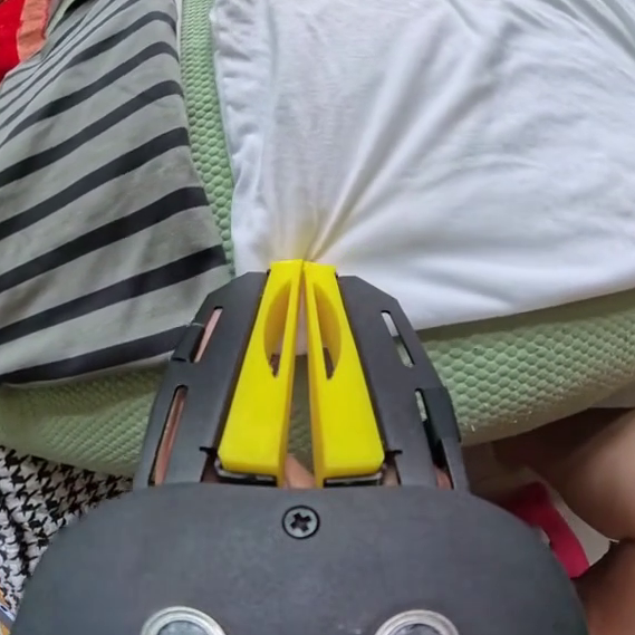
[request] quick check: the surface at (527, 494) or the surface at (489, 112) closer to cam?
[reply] surface at (489, 112)
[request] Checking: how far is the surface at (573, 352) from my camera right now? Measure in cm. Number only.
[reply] 17.1
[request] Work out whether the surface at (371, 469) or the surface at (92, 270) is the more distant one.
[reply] surface at (92, 270)
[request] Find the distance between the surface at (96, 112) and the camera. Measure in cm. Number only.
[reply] 15.9
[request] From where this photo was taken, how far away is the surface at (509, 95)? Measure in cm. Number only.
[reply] 17.0
